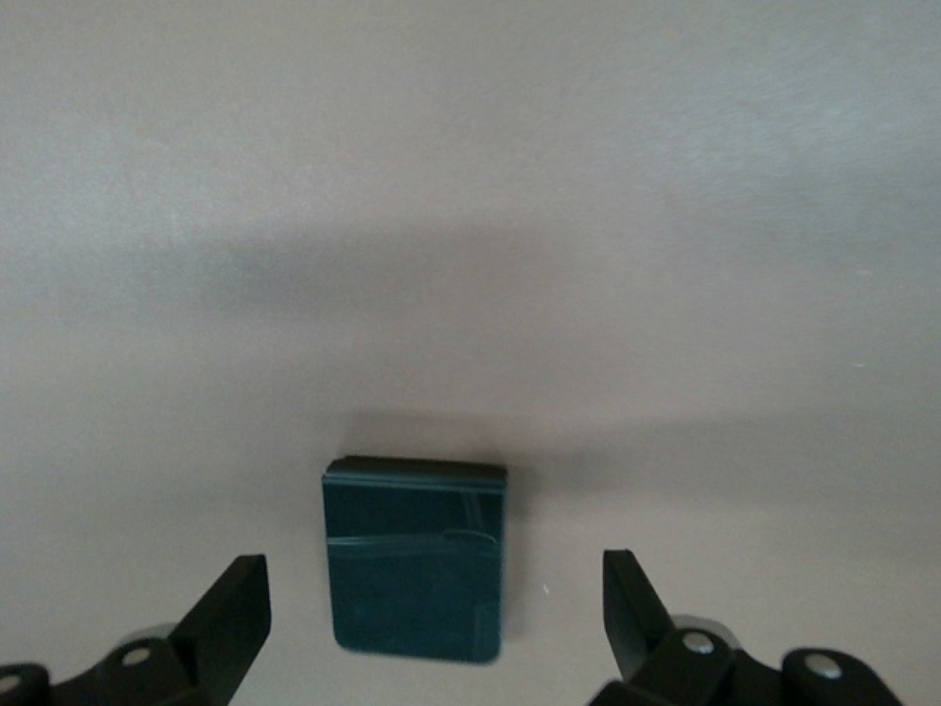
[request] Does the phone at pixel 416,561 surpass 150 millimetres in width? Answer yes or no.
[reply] No.
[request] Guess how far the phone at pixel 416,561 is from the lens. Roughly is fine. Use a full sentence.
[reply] The camera is separated from the phone at pixel 416,561 by 22 centimetres.
